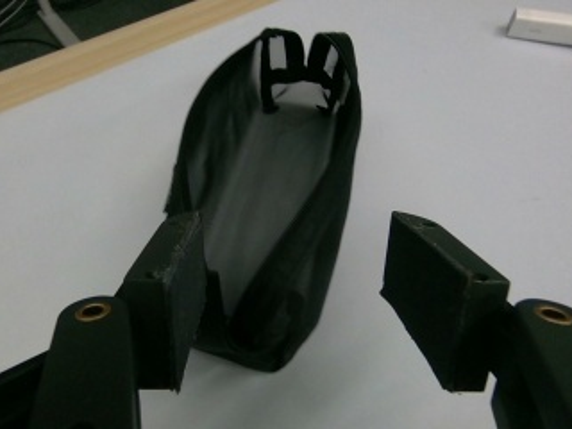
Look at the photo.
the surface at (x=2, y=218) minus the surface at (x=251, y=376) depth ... 0.047 m
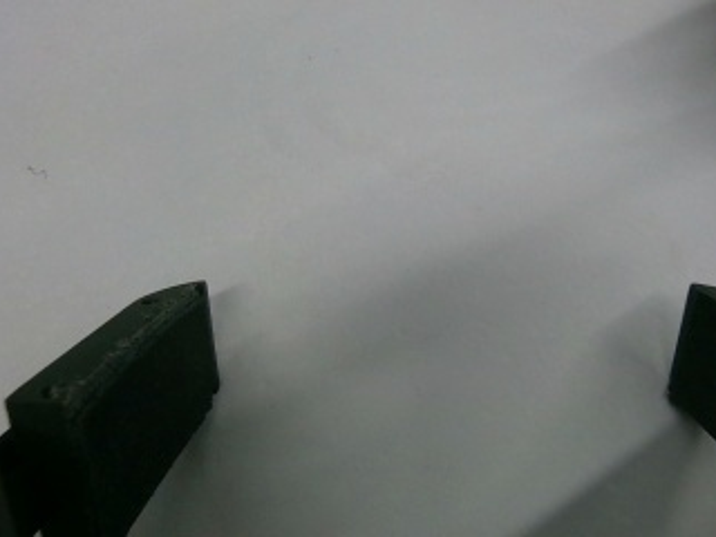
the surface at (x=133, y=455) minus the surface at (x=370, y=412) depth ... -0.032 m
